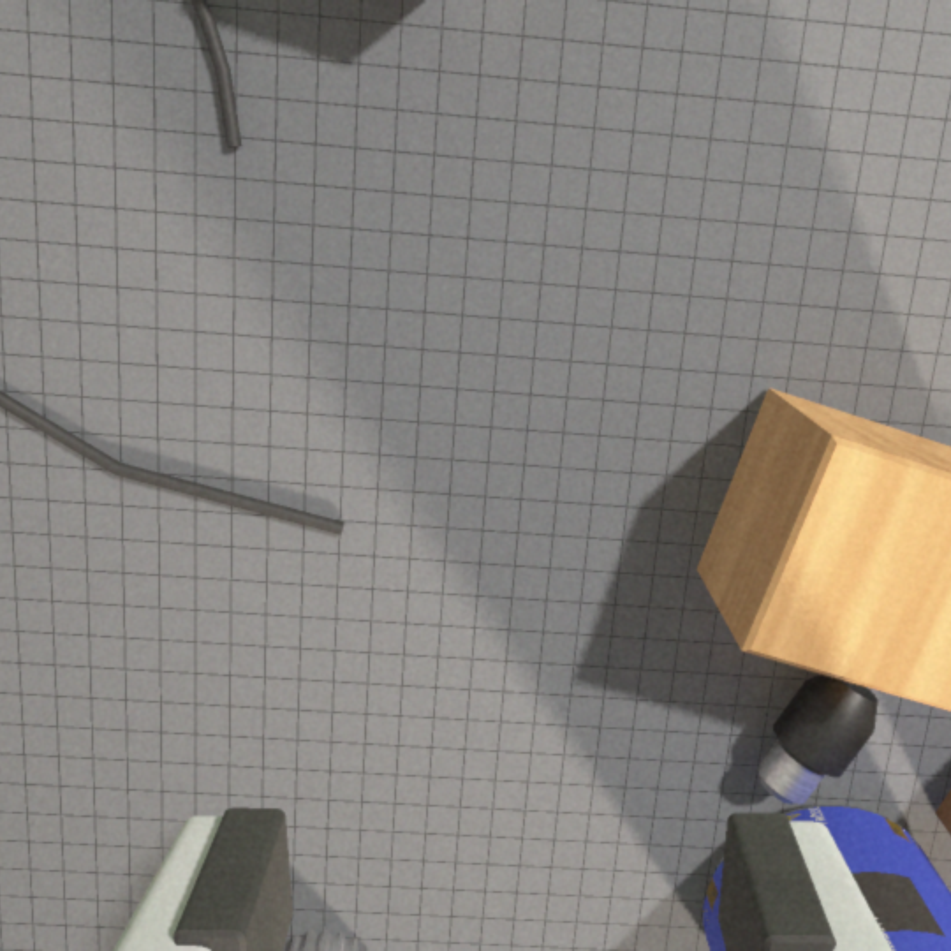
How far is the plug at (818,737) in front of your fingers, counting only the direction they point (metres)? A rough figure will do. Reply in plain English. Depth-wise, along the approach, the plug at (818,737) lies in front of the fingers by 0.13 m.
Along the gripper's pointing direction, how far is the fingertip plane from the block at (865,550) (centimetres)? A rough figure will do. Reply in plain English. The forward offset of the block at (865,550) from the gripper's fingertips along the gripper's pointing direction is 10 cm.
